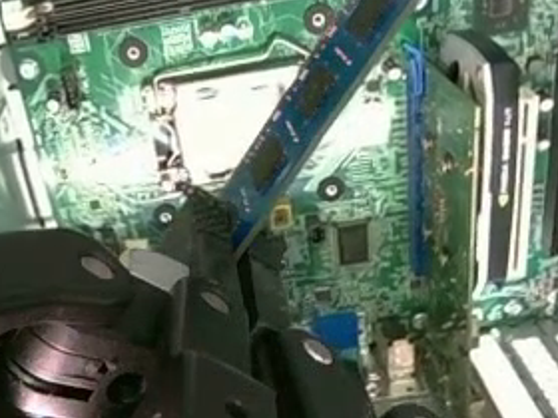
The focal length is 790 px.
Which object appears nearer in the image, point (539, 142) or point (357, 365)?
point (539, 142)

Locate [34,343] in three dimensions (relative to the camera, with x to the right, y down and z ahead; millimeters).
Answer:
(-33, 18, 103)

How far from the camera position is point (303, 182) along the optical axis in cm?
36.0

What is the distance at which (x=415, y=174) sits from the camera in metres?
0.36

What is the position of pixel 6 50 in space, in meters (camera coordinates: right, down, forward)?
(-0.112, -0.065, 0.322)

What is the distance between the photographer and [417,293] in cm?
39.3

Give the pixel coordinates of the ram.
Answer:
(341, 54)

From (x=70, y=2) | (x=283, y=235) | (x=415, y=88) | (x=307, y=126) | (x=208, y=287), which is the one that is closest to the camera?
(x=208, y=287)

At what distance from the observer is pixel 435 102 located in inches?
12.53

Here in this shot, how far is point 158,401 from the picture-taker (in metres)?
0.10

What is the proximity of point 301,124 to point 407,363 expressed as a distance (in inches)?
9.32

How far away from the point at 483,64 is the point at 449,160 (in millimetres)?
43

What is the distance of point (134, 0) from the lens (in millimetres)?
311

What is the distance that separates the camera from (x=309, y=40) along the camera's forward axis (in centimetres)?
33.2

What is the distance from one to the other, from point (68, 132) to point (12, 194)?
36 millimetres

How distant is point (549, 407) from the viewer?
1.162 feet

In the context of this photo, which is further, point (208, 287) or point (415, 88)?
point (415, 88)

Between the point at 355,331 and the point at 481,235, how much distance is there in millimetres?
107
